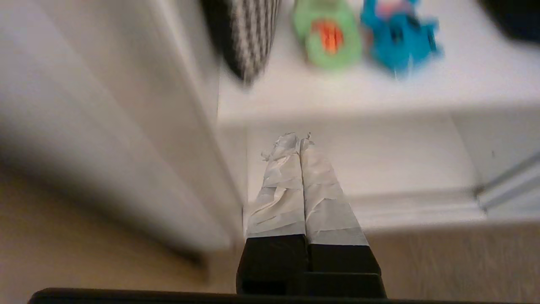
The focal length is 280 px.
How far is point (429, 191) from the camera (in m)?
0.878
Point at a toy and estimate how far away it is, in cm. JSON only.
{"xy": [323, 17], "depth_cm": 50.0}
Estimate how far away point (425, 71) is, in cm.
50.9
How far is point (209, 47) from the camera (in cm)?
45.8
